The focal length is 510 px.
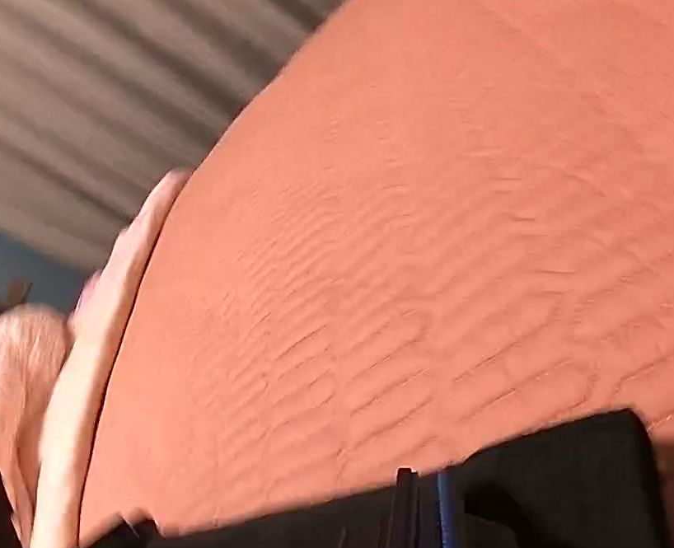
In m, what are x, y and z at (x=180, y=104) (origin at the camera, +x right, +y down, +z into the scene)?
(-0.543, -0.584, 1.622)

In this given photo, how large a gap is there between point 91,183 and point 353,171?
1.670m

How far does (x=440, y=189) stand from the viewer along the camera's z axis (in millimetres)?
329

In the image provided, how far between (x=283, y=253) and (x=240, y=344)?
91 millimetres

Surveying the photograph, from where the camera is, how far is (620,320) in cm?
18.5

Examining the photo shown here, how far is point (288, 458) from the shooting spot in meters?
0.316

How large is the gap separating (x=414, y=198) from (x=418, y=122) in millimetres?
91

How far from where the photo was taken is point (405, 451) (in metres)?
0.240

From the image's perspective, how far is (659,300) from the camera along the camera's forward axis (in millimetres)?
175

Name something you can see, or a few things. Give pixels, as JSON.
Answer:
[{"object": "pants", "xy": [554, 475]}]

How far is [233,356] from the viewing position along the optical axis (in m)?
0.455

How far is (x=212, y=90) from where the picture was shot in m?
1.598

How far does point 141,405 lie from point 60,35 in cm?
143.0

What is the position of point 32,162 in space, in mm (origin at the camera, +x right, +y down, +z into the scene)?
(-1191, -470, 1705)

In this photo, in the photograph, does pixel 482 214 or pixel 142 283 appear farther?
pixel 142 283

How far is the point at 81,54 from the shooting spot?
1458 millimetres

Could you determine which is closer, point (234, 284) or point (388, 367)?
point (388, 367)
